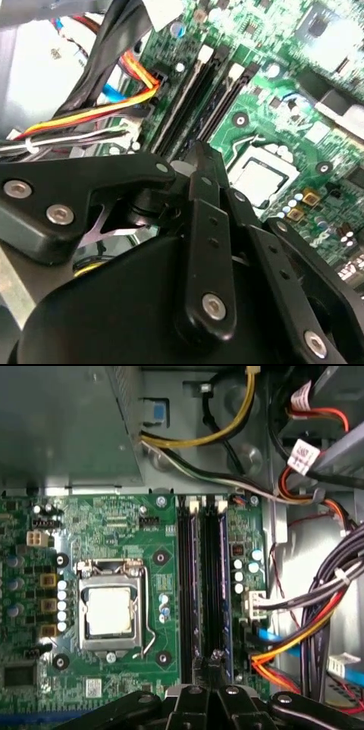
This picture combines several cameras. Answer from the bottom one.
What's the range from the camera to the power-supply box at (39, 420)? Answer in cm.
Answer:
13.6 cm
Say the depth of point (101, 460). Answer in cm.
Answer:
18.7 cm
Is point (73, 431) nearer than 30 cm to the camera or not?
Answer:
yes
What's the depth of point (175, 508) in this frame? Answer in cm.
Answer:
23.2 cm
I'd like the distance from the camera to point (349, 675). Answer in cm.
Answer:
19.2 cm
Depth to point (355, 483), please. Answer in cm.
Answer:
17.2 cm
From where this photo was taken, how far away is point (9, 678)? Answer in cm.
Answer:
21.7 cm
